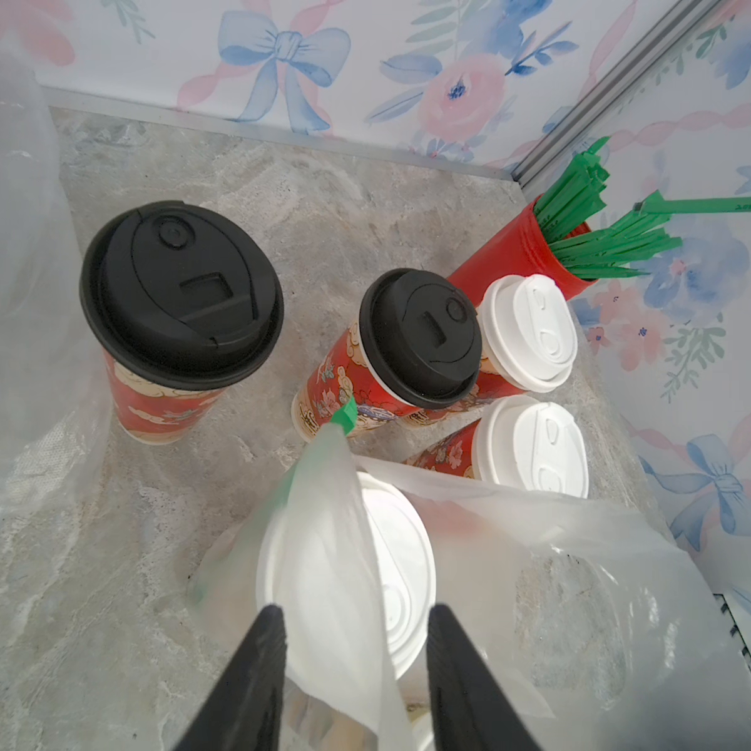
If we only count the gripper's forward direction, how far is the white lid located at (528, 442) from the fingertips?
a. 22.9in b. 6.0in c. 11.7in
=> b
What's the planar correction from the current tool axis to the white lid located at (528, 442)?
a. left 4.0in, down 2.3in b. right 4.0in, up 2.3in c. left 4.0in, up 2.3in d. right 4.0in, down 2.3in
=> d
